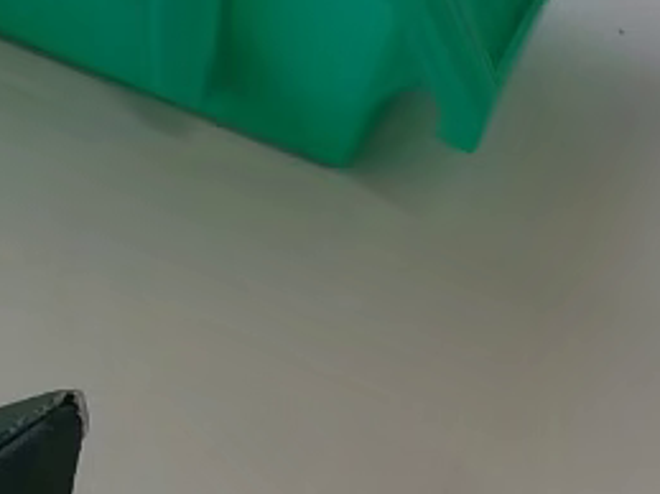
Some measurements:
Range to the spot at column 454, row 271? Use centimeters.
19 centimeters.
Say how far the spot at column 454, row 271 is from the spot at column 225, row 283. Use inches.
2 inches.
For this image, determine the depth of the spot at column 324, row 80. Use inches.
8 inches.
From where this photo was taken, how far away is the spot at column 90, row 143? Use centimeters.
20 centimeters.
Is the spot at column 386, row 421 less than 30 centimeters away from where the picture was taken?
Yes.
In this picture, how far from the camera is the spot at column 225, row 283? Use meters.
0.18 meters.
